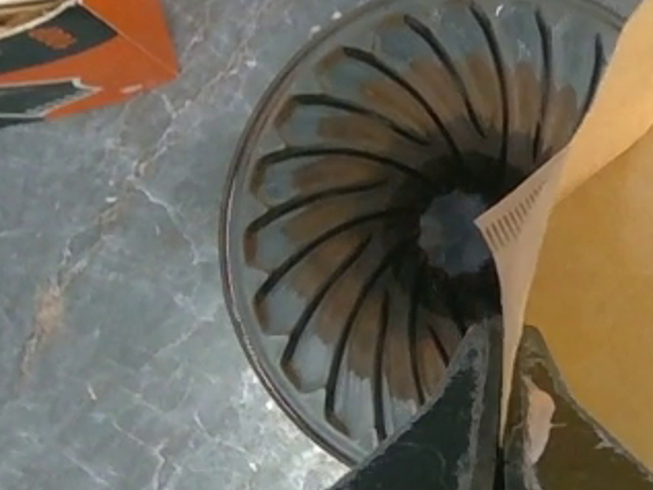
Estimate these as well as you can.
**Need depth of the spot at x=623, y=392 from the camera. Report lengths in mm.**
143 mm

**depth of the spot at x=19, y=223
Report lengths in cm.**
39.2 cm

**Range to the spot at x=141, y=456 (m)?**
0.391 m

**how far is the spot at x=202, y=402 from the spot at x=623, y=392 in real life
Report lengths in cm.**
26.8 cm

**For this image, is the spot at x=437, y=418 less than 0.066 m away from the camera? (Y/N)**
N

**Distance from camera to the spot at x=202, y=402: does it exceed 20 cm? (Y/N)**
Y

